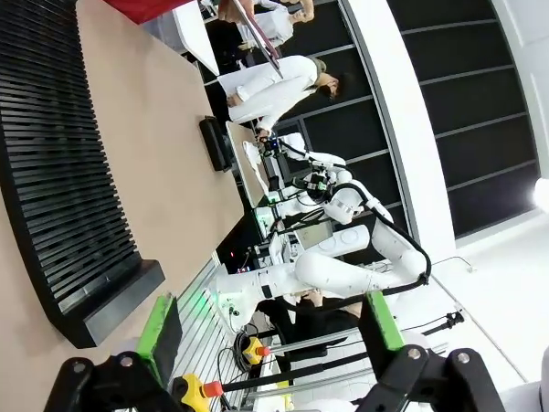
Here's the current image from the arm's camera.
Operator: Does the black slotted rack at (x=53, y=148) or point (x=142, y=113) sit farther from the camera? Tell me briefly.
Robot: Point (x=142, y=113) lies farther out.
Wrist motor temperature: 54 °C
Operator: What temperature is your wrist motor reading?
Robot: 54 °C
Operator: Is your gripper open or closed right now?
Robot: Open
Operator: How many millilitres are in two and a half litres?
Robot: 2,500 millilitres
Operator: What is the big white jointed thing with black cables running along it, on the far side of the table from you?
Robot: It is a robot arm.
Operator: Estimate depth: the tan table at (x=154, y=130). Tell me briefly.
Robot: I'd estimate 25.0 inches.
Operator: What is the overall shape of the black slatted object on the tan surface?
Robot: A long rectangle
